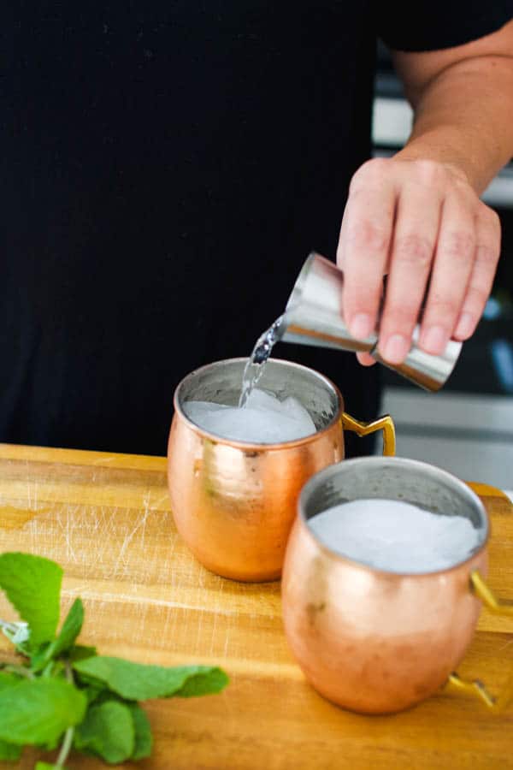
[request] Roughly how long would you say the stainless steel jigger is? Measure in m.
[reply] 0.081 metres.
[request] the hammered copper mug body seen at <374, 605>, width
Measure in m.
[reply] 0.083 metres.
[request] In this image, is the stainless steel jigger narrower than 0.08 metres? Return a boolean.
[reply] True
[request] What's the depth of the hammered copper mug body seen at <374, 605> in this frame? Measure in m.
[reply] 0.537 metres.
